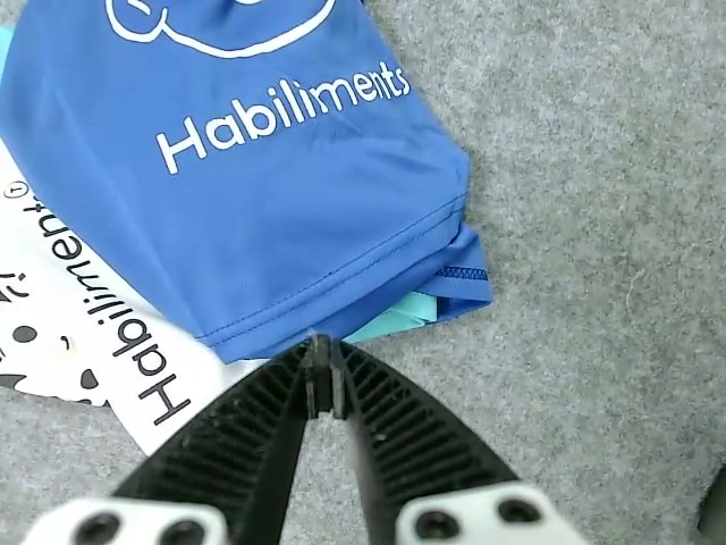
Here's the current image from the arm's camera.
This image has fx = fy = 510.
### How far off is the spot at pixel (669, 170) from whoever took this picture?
Depth: 28.3 centimeters.

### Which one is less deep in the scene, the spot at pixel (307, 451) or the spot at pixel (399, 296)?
The spot at pixel (399, 296).

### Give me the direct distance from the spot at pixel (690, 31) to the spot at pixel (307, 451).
Around 31.2 centimeters, point to point.

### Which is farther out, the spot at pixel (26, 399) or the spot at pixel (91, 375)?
The spot at pixel (26, 399) is the more distant one.

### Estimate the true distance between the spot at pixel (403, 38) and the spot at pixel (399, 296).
approx 14.5 centimeters

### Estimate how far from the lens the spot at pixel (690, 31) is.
Maybe 27.9 centimeters.

